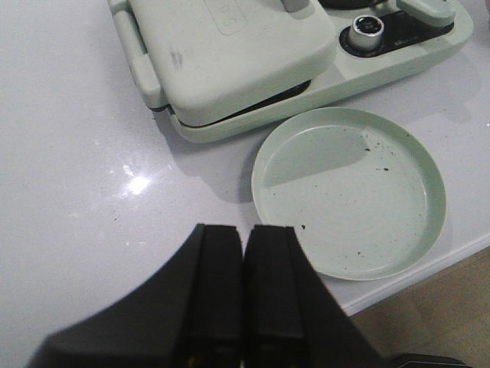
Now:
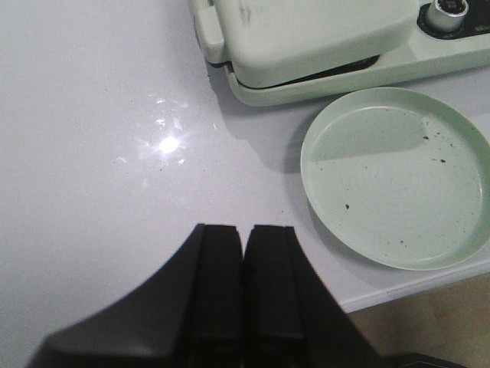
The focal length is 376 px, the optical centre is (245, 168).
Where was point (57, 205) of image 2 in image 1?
[11, 272]
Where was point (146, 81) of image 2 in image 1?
[92, 132]
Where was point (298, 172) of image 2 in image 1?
[252, 201]
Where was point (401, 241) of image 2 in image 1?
[358, 253]
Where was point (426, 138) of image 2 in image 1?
[368, 150]
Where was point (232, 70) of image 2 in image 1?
[173, 112]
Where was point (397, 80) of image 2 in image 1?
[332, 100]
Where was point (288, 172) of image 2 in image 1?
[242, 201]
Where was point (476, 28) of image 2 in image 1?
[395, 43]
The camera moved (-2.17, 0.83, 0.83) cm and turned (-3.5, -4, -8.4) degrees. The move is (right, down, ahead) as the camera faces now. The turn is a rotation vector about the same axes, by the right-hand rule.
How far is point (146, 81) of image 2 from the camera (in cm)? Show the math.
Match in image 1: (92, 132)
Lens distortion: small
With the camera's turn undone = (92, 132) rotated by (3.5, 4, 8.4) degrees = (129, 90)
Disparity in x = 129 - 146 = -17 px
Pixels from centre = 129 - 245 = -116 px
Depth = (focal length * move right - pixels from centre * move ahead) / disparity = (376 * (-2.17) - (-116) * 0.83) / (-17) = (-815.92 - (-96.28)) / (-17) = -719.64 / (-17) = 42.3 cm
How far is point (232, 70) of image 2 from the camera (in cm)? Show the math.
Match in image 1: (173, 112)
Lens distortion: small
With the camera's turn undone = (173, 112) rotated by (3.5, 4, 8.4) degrees = (210, 81)
Disparity in x = 210 - 232 = -22 px
Pixels from centre = 210 - 245 = -35 px
Depth = (focal length * move right - pixels from centre * move ahead) / disparity = (376 * (-2.17) - (-35) * 0.83) / (-22) = (-815.92 - (-29.05)) / (-22) = -786.87 / (-22) = 35.8 cm
